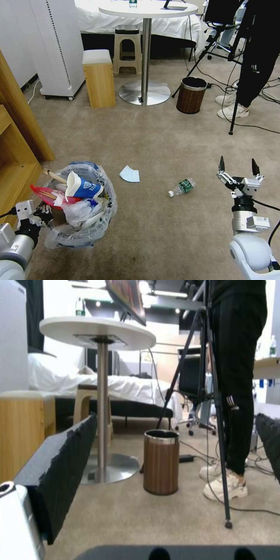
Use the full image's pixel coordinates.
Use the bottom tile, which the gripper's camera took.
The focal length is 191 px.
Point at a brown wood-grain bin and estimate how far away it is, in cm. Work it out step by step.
Location: (161, 460)
Edge pixels: (143, 461), (179, 463)
Apparent size = sqrt((179 - 143)**2 + (463 - 461)**2) = 36 px
True size ~ 20.7 cm
Distance = focal length * true size / apparent size = 191 * 20.7 / 36 = 109.8 cm
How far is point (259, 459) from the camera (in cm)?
181.0
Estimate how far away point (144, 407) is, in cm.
242.3
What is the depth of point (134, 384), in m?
2.382
